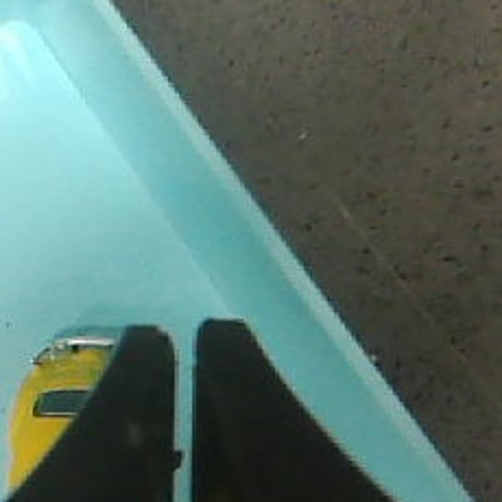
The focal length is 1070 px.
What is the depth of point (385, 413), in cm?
25.2
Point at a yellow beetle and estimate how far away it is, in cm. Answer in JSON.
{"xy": [70, 365], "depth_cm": 33.3}
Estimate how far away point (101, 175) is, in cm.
37.9
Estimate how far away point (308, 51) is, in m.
0.40
